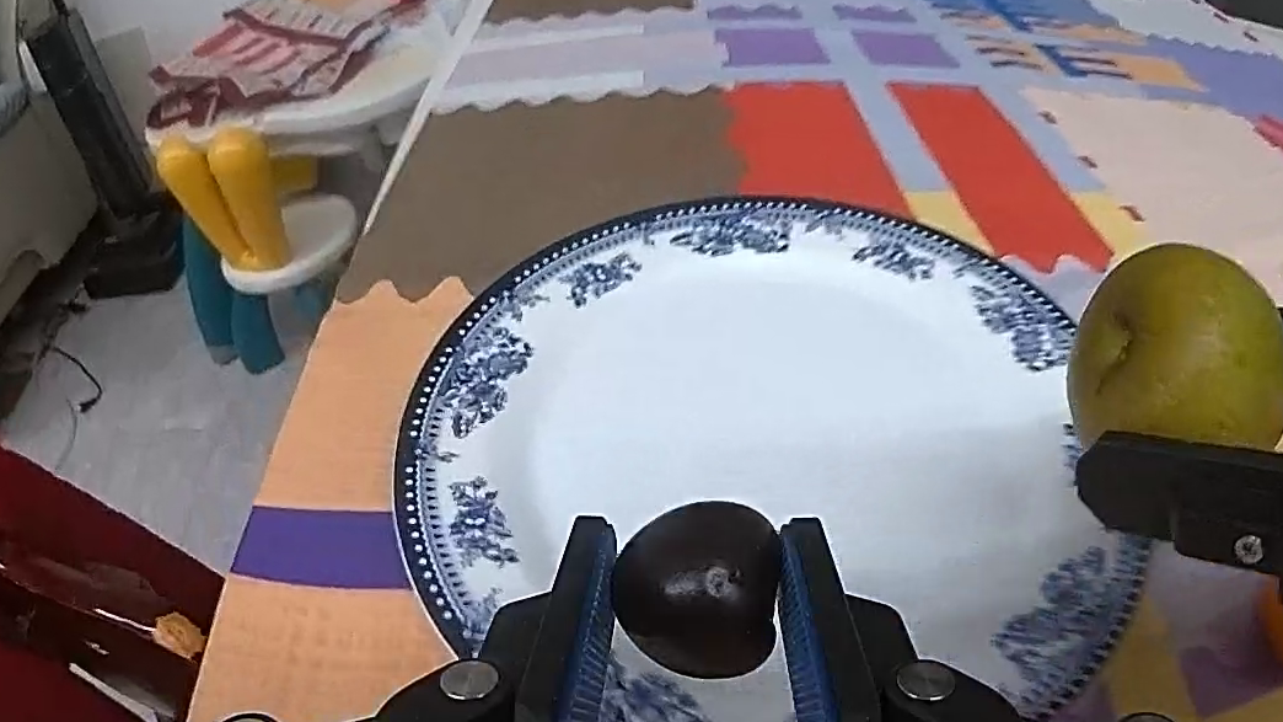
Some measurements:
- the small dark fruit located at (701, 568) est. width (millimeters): 24
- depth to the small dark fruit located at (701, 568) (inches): 4.2
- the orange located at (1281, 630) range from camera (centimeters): 14.7
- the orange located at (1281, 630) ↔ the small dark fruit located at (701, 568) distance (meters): 0.167
